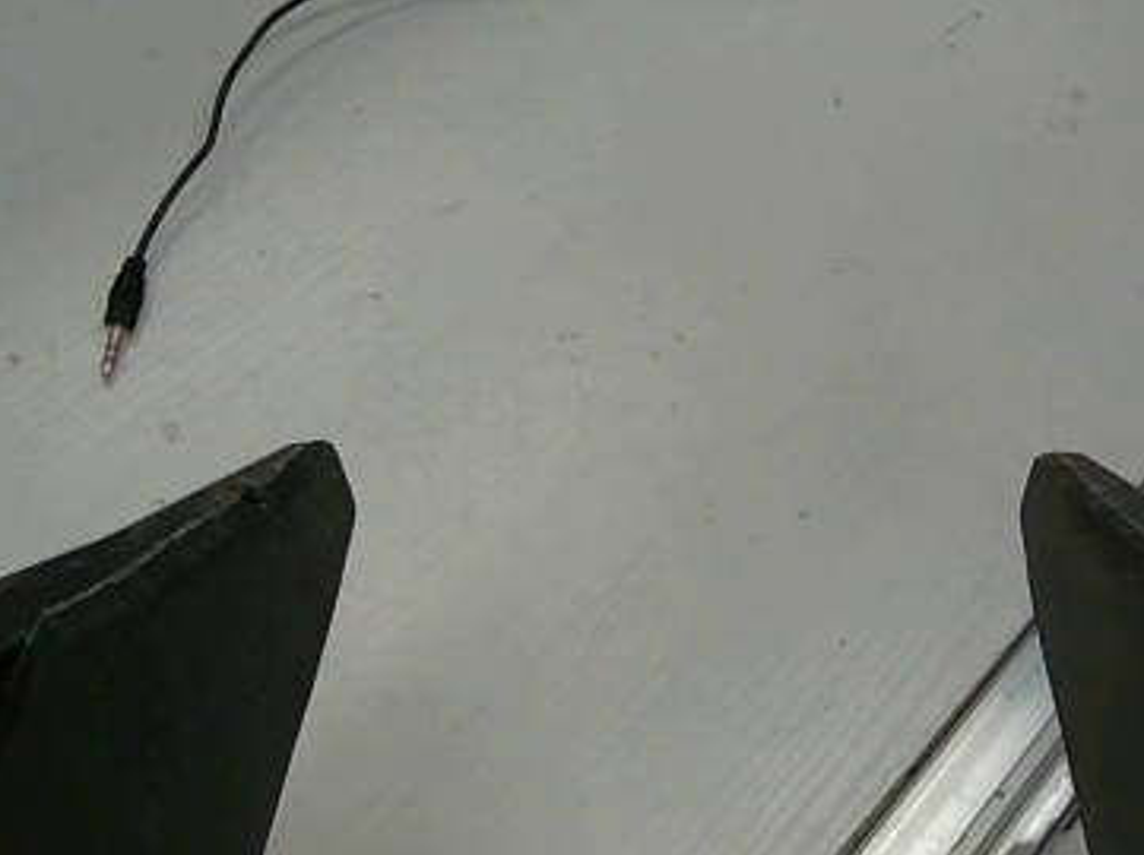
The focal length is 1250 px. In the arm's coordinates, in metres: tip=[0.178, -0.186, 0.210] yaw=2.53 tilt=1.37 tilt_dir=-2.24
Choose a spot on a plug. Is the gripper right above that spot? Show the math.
Plug: pixel (122, 311)
Spot straight below the gripper: (501, 746)
Error right in the picture ≈ -0.113 m
Error up in the picture ≈ 0.107 m
Picture right, in the arm's axes = (cos(yaw), sin(yaw)) = (cos(2.53), sin(2.53)) = (-0.819, 0.574)
Picture up, in the arm's axes = (-sin(yaw), cos(yaw)) = (-0.574, -0.819)
Move = error right × picture right + error up × picture up = -0.113 × (-0.819, 0.574) + 0.107 × (-0.574, -0.819) = (0.031, -0.152) m
Goal = tip + move = (0.178, -0.186) + (0.031, -0.152) = (0.209, -0.338) m
Length of the move = √(0.031² + (-0.152)²) = 0.155 m
Lined up (within 0.02 m)? 0.155 ≥ 0.02, so no
